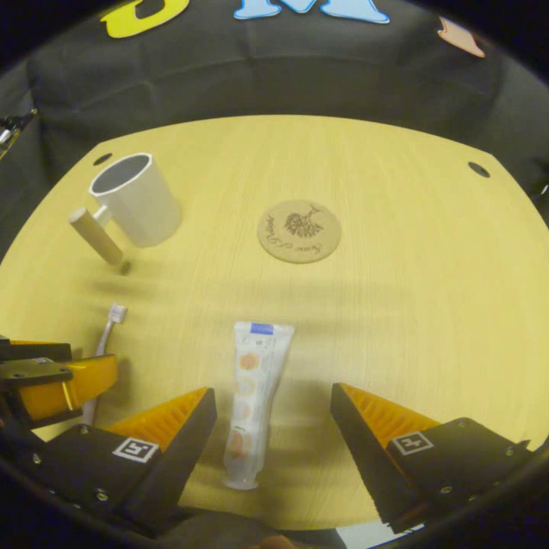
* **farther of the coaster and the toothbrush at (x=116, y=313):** The coaster
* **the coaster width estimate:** 4 inches
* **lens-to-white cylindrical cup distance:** 8 inches
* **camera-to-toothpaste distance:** 8 inches
